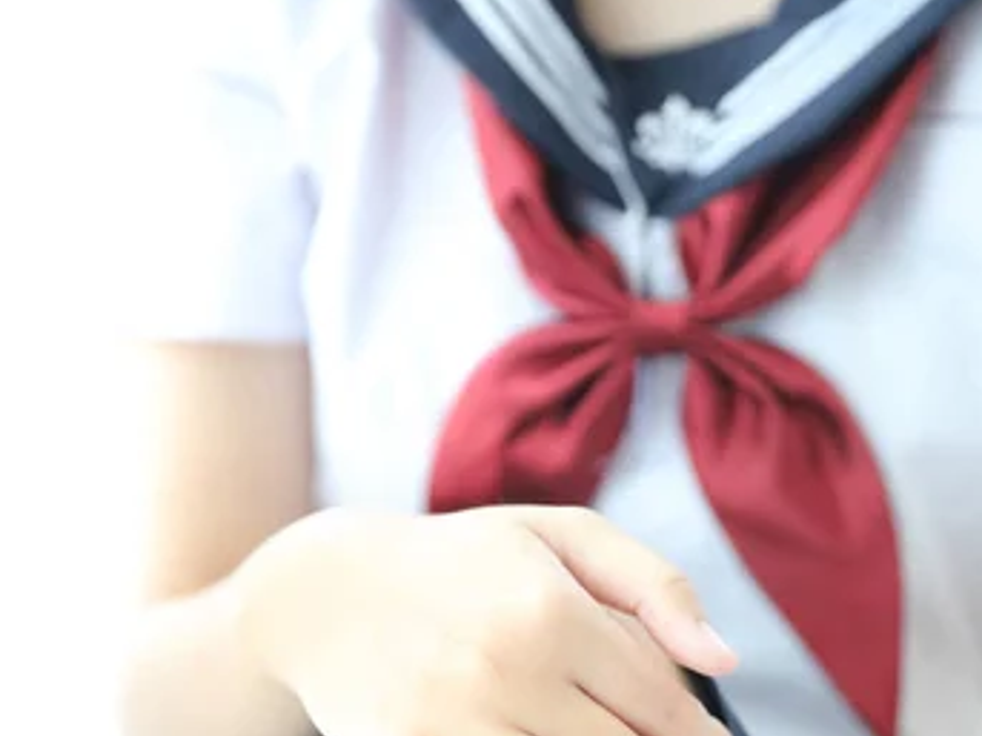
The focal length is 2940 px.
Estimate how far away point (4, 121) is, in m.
1.32
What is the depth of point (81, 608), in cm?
134.0
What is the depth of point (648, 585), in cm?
97.4
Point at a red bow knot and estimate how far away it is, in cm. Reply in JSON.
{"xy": [728, 390], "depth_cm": 107.2}
